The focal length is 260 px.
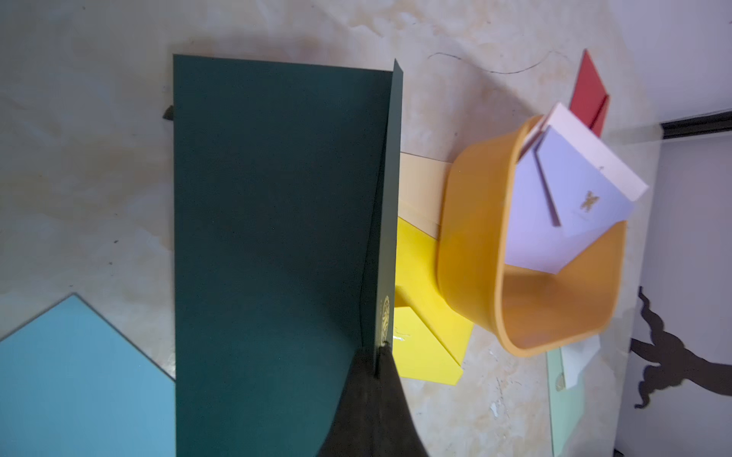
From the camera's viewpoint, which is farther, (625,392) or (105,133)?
(625,392)

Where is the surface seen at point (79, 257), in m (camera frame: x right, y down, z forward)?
(-0.124, 0.015, 0.110)

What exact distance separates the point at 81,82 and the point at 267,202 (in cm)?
8.7

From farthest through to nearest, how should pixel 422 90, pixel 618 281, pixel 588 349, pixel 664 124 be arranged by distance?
pixel 664 124 → pixel 588 349 → pixel 618 281 → pixel 422 90

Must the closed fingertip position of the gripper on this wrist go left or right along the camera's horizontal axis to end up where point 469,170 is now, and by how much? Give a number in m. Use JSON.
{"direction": "right", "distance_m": 0.075}

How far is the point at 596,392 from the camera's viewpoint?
1.523 ft

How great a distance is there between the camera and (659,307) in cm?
59.4

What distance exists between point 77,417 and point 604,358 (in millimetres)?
698

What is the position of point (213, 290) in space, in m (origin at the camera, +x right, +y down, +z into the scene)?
(-0.074, 0.032, 0.121)

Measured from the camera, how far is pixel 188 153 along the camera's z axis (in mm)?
119

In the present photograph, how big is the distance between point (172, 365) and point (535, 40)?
42.0 cm

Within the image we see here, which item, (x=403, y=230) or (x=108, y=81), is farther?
(x=403, y=230)

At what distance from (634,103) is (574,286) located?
424 millimetres

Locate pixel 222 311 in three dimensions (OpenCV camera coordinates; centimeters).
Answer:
(-7.0, 4.1, 12.2)

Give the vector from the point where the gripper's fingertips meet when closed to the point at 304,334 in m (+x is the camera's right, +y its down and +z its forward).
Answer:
(-0.031, 0.002, 0.028)

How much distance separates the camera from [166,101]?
12.1 cm

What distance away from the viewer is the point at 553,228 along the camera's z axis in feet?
0.802

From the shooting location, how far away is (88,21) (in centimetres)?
10.6

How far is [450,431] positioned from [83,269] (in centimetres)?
30.2

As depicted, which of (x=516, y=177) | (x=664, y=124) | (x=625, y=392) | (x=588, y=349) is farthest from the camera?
(x=664, y=124)

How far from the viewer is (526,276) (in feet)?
0.986

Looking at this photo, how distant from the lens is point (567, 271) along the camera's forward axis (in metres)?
0.324

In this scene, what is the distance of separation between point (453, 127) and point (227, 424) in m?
0.244

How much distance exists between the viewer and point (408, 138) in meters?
0.200

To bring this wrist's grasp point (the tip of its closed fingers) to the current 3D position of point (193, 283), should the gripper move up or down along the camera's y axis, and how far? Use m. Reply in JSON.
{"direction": "up", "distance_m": 0.022}

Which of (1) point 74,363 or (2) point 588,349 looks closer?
(1) point 74,363

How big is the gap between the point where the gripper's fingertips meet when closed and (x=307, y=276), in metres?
0.047
